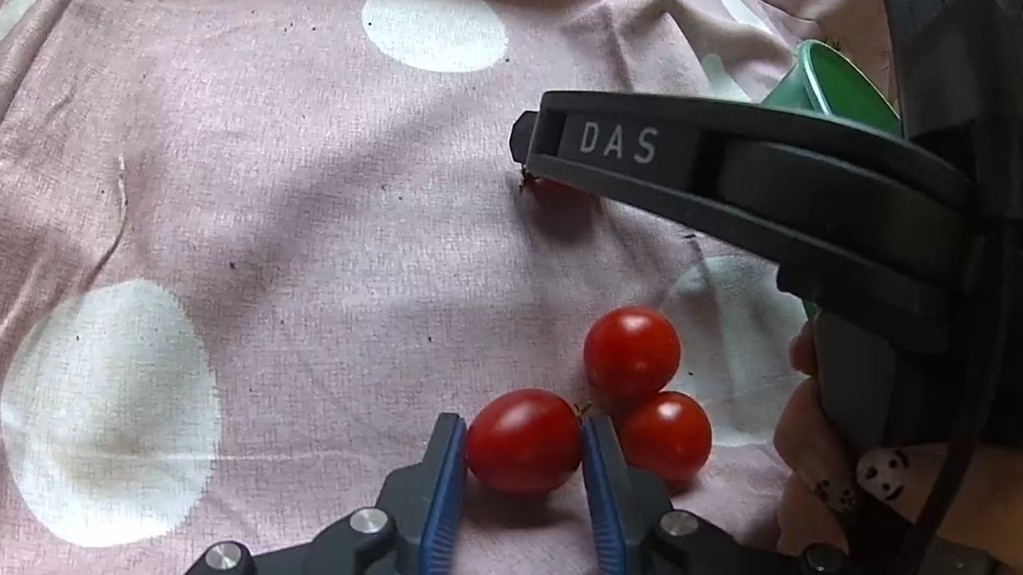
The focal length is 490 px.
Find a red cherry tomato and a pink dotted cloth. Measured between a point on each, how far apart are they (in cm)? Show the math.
Red cherry tomato: at (523, 440), depth ≈ 10.8 cm
Pink dotted cloth: at (250, 185), depth ≈ 12.4 cm
Gap in the image plane ≈ 10.4 cm
Depth gap = 12.4 - 10.8 = 1.6 cm
Straight-line distance = sqrt(gap in the image plane^2 + depth gap^2) = sqrt(10.4^2 + 1.6^2) = 10.5 cm
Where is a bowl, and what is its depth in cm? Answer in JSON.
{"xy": [841, 85], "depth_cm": 23.1}
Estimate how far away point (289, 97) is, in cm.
14.1
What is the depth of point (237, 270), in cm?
11.5
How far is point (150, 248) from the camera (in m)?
0.10
